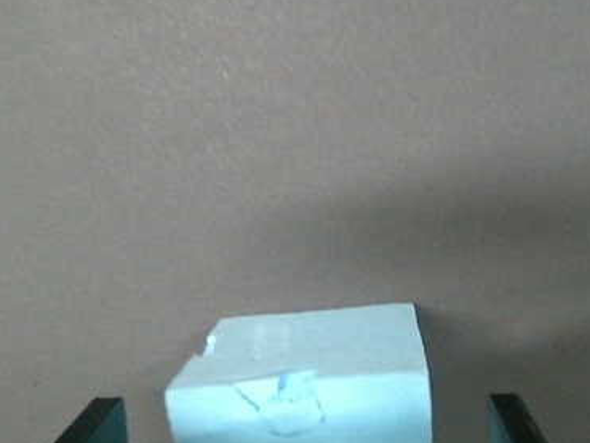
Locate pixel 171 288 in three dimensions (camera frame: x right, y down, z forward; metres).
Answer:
(-0.039, 0.021, 0.201)

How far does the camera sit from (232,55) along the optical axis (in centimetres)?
18.9

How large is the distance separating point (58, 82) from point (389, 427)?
143 millimetres

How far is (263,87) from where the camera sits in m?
0.189

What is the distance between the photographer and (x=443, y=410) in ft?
0.640

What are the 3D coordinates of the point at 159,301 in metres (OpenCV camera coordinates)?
(-0.043, 0.025, 0.202)

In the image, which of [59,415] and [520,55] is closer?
[520,55]

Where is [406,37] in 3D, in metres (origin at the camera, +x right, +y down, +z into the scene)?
(0.033, -0.055, 0.181)

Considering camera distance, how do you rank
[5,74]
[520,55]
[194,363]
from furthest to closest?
[5,74]
[520,55]
[194,363]

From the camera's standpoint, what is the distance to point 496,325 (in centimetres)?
18.9

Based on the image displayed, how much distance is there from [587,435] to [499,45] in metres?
0.125

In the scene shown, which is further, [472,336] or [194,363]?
[472,336]

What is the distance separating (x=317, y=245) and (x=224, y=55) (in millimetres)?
65

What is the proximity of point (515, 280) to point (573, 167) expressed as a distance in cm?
3.9

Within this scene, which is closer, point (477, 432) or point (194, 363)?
point (194, 363)

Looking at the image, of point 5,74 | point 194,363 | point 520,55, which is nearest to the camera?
point 194,363

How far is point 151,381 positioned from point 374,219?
0.294 feet

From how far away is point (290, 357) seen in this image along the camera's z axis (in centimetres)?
15.0

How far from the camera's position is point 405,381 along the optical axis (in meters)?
0.130

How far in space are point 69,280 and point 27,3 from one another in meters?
0.087

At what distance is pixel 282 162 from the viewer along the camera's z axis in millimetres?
191

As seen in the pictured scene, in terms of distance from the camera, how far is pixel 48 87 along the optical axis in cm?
19.7

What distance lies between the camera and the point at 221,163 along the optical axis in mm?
194
